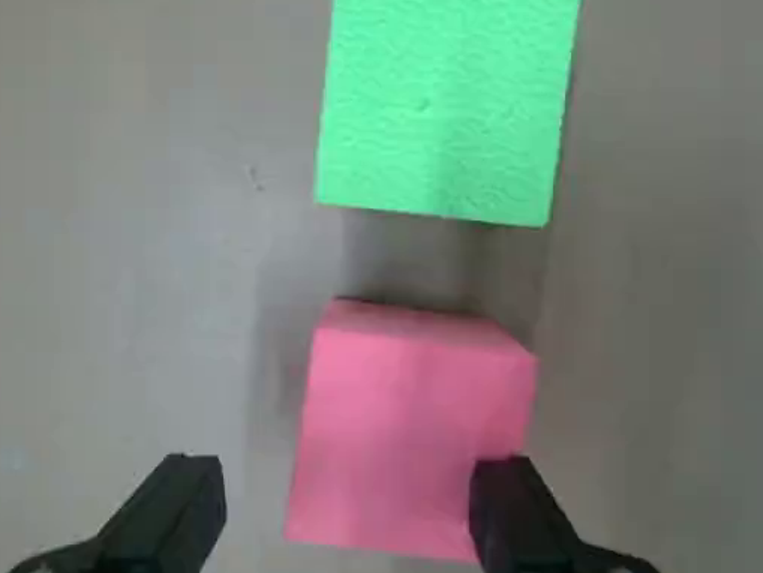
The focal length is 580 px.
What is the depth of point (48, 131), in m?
0.206
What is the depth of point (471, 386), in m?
0.139
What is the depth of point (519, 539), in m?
0.105
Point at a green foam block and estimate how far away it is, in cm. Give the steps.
Pixel: (450, 66)
Edge pixels: (325, 78), (564, 105)
Apparent size = sqrt((564 - 325)^2 + (105 - 78)^2) = 241 px
Physical size: about 5.9 cm
Depth = focal length * physical size / apparent size = 580 * 5.9 / 241 = 14.2 cm
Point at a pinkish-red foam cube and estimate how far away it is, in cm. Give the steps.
Pixel: (417, 393)
Edge pixels: (303, 417), (519, 449)
Apparent size = sqrt((519 - 303)^2 + (449 - 417)^2) = 218 px
Physical size: about 5.3 cm
Depth = focal length * physical size / apparent size = 580 * 5.3 / 218 = 14.1 cm
